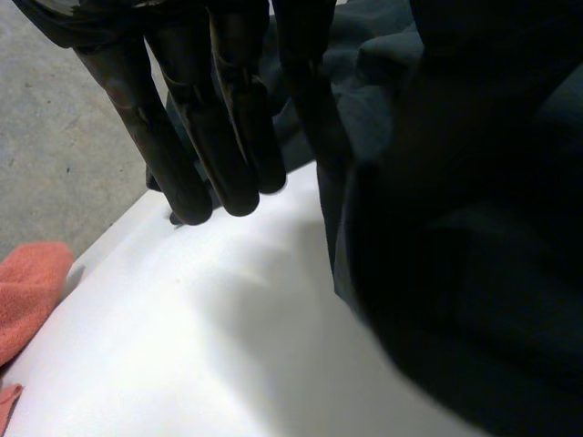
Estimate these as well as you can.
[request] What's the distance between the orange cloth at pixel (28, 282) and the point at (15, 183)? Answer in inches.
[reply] about 7.9 inches
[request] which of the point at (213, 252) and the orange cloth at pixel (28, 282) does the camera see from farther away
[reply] the orange cloth at pixel (28, 282)
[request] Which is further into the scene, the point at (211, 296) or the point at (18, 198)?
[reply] the point at (18, 198)
